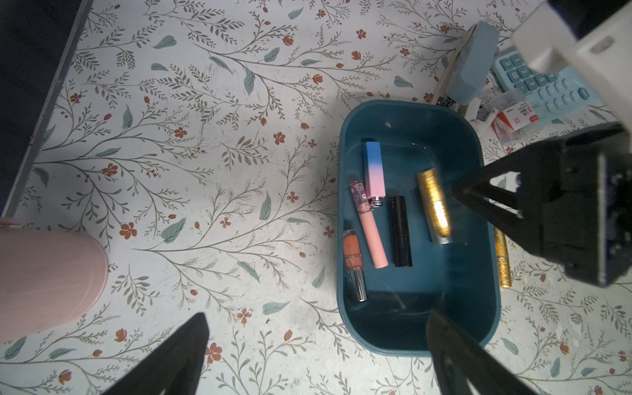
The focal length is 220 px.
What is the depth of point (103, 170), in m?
0.270
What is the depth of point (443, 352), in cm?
8.3
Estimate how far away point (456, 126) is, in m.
0.262
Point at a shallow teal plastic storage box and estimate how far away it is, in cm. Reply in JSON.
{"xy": [426, 137], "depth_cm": 29.7}
